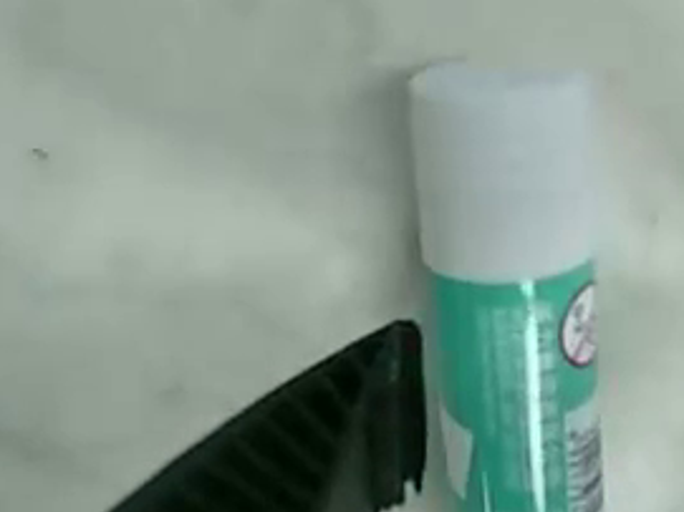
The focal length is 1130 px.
Operator: I'd like to know the distance between point (114,81) and the glue stick seen at (521,392). Report lengths in cm. Just the number.
Robot: 6
Operator: What's the difference between how far point (6,256) is and how far point (594,97) is from the camera (cm)? Just the number.
Robot: 2
Operator: what is distance of the glue stick seen at (521,392) to the camera
Report lengths in cm. Just the number.
Robot: 13
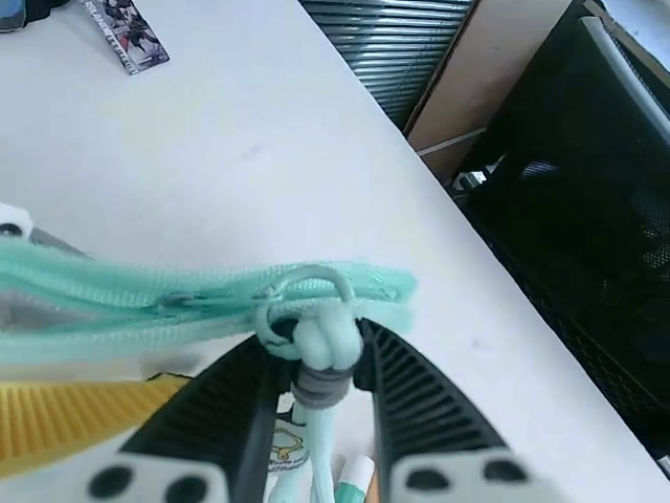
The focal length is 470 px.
Operator: I'd like to know the distance between point (217,451) and the small printed card seen at (131,43). Report lengths in cm. Just the number.
Robot: 46
Operator: What's the difference between how far point (495,82) is and how far point (217,451) is from the camera (cm)? Just the number.
Robot: 120
Operator: what is distance of point (355,21) to the camera
Report lengths in cm. Just the number.
Robot: 91
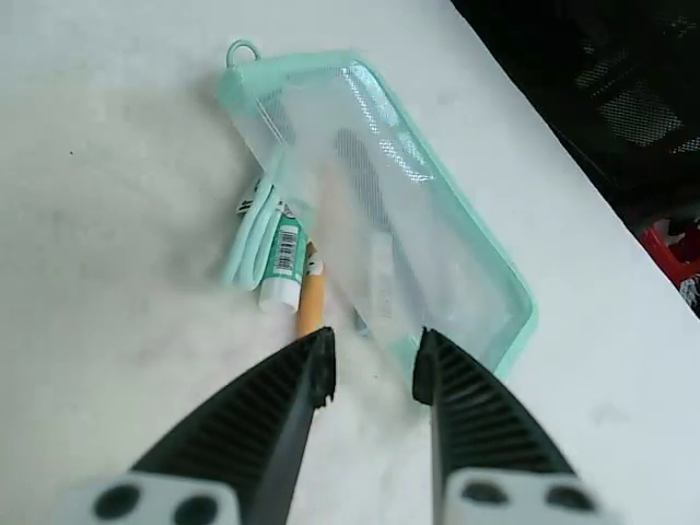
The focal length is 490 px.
Operator: I'd like to know the distance between the pouch seen at (382,209) and point (595,230). Report lengths in cm. Just the number.
Robot: 23
Operator: What's the difference between how far point (669,293) is and how far the pouch seen at (382,209) is from the camera (cm)? Just the number.
Robot: 16
Operator: what is distance of point (42,424) to the camera
Report lengths in cm. Just the number.
Robot: 18
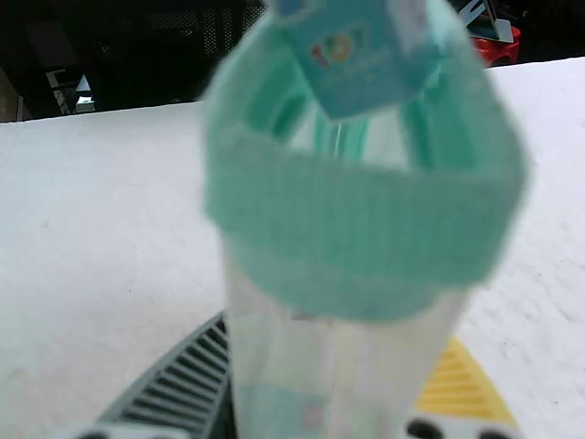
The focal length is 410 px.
Operator: I'd like to know the distance between point (5,327) and point (165,241). Report lengths in cm. Just the number.
Robot: 11
Operator: what is distance of point (107,116) to the camera
Report lengths in cm. Just the number.
Robot: 44
